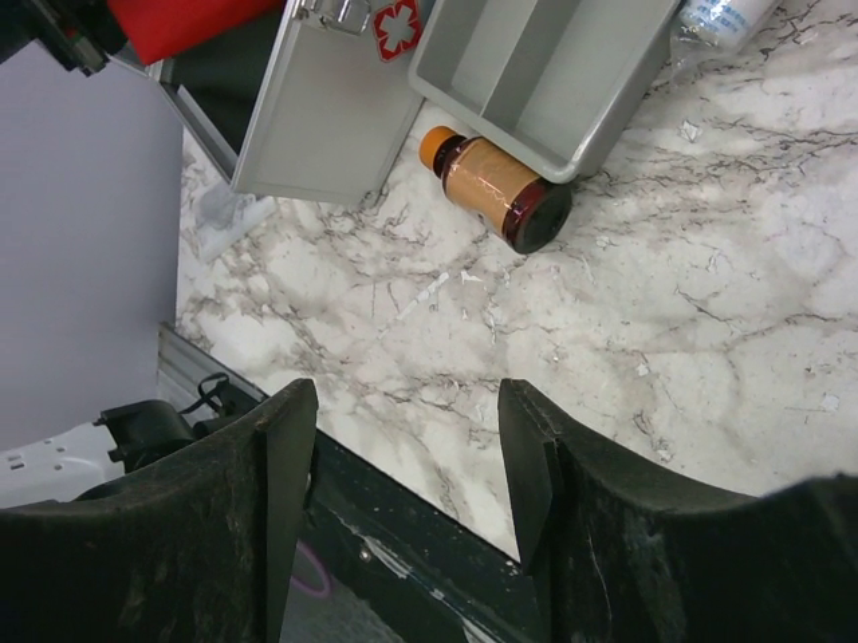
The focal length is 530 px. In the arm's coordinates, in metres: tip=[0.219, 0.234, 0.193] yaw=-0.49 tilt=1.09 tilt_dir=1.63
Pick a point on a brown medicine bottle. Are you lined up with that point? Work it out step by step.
Brown medicine bottle: pixel (526, 208)
Spot straight below the gripper: (653, 350)
Error right in the image ~ -0.049 m
Error up in the image ~ 0.076 m
Image right, in the arm's axes = (cos(yaw), sin(yaw)) = (cos(-0.49), sin(-0.49)) = (0.882, -0.471)
Image up, in the arm's axes = (-sin(yaw), cos(yaw)) = (0.471, 0.882)
Move = error right * image right + error up * image up = -0.049 * (0.882, -0.471) + 0.076 * (0.471, 0.882) = (-0.007, 0.090) m
New position = tip + move = (0.219, 0.234) + (-0.007, 0.090) = (0.212, 0.324) m
Distance to move = sqrt((-0.007)**2 + 0.090**2) = 0.090 m
Lined up (within 0.02 m)? 0.090 >= 0.02, so no
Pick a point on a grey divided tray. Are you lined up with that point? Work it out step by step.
Grey divided tray: pixel (550, 77)
Spot straight below the gripper: (653, 350)
Error right in the image ~ -0.056 m
Error up in the image ~ 0.158 m
Image right, in the arm's axes = (cos(yaw), sin(yaw)) = (cos(-0.49), sin(-0.49)) = (0.882, -0.471)
Image up, in the arm's axes = (-sin(yaw), cos(yaw)) = (0.471, 0.882)
Move = error right * image right + error up * image up = -0.056 * (0.882, -0.471) + 0.158 * (0.471, 0.882) = (0.025, 0.166) m
New position = tip + move = (0.219, 0.234) + (0.025, 0.166) = (0.244, 0.400) m
Distance to move = sqrt(0.025**2 + 0.166**2) = 0.168 m
Lined up (within 0.02 m)? 0.168 >= 0.02, so no
